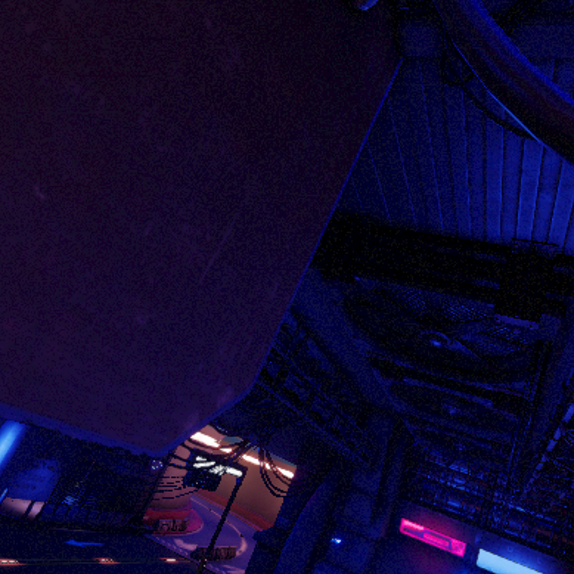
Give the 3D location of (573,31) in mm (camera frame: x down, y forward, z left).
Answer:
(-2437, 4449, -2770)

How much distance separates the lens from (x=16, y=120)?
7.37 ft

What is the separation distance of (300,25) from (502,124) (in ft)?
5.67

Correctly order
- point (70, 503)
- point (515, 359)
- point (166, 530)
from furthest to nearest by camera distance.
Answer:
point (166, 530), point (70, 503), point (515, 359)

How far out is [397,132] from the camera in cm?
715

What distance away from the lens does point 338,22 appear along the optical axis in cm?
429

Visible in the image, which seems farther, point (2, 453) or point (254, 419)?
point (2, 453)

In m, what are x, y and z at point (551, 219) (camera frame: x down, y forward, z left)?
(-1.07, 7.18, -4.25)

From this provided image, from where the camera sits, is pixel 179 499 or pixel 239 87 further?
pixel 179 499

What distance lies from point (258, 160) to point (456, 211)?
5.43 m

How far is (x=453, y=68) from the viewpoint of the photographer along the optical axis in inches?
161

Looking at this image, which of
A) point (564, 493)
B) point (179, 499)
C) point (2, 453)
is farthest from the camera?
point (179, 499)

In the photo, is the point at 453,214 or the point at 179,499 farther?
the point at 179,499

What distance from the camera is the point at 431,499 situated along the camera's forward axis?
86.0ft

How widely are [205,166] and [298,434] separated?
906 inches

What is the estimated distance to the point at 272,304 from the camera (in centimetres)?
421

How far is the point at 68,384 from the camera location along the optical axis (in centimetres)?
265

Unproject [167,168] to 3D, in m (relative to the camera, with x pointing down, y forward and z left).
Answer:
(-0.67, 2.97, 0.67)

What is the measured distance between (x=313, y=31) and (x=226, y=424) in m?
16.7

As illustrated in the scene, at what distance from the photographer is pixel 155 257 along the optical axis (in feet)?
9.86

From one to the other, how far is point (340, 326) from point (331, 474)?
54.6 ft

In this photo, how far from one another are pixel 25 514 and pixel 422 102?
32082mm

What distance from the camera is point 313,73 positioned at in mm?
4100
